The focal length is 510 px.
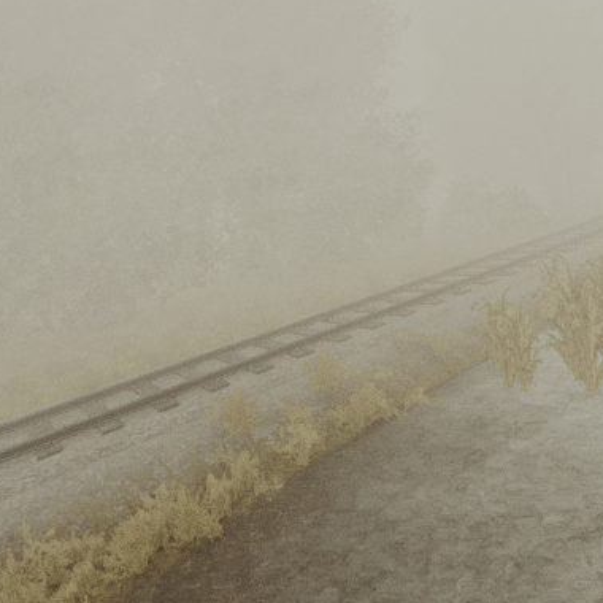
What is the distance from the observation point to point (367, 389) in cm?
898

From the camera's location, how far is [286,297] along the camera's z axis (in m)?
19.7

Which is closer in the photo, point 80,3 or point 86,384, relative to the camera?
point 86,384

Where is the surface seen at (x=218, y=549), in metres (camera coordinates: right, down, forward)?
(-0.99, 2.93, 6.10)

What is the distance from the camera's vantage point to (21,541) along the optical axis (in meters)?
6.42

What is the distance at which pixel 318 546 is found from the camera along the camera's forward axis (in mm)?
5844

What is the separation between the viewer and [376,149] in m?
24.1

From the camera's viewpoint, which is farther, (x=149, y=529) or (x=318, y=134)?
(x=318, y=134)

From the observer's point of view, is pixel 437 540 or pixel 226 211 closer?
pixel 437 540

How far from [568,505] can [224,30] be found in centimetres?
2110

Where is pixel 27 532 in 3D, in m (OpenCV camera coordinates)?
(-3.50, 2.93, 6.52)

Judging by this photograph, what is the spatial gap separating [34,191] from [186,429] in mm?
13553

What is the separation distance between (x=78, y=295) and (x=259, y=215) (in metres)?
8.29

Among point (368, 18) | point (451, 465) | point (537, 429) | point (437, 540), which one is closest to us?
point (437, 540)

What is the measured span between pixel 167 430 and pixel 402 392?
415 centimetres

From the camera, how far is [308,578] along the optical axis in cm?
539

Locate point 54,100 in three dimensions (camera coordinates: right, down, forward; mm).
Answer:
(-10350, -8433, 20831)

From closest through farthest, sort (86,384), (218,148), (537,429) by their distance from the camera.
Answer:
(537,429), (86,384), (218,148)

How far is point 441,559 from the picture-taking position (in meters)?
5.31

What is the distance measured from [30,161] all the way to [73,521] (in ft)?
50.8

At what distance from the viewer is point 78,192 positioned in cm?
1914

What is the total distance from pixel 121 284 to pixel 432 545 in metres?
18.5

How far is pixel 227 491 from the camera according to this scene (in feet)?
22.7
